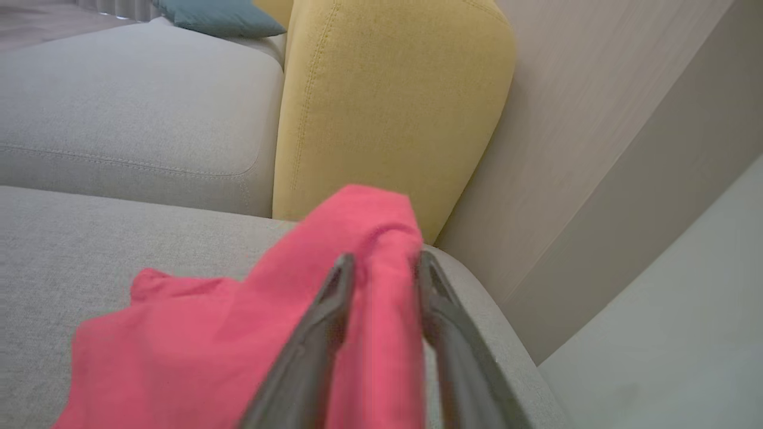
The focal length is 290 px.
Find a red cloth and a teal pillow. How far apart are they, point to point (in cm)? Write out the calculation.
Red cloth: at (173, 358), depth ≈ 14.2 cm
Teal pillow: at (223, 18), depth ≈ 120.3 cm
Difference in the image plane ≈ 113.6 cm
Depth difference = 120.3 − 14.2 = 106.1 cm
Distance = √(difference in the image plane² + depth difference²) = √(113.6² + 106.1²) = 155.4 cm
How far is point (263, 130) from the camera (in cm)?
63.1
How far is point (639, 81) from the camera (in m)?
0.291
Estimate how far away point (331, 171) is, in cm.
42.2
